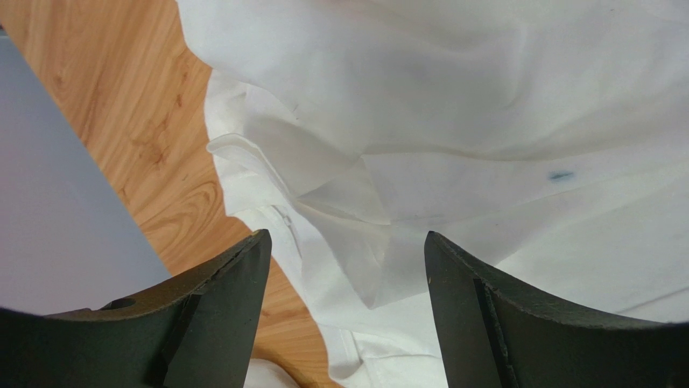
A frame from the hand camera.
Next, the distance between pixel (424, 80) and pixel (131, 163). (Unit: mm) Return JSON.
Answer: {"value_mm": 301}
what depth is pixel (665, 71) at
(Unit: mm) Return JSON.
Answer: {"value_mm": 122}
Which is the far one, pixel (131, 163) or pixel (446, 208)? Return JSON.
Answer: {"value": "pixel (131, 163)"}
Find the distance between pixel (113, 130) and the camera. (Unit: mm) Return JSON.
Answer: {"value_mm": 325}
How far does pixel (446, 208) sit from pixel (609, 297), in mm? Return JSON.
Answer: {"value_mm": 85}
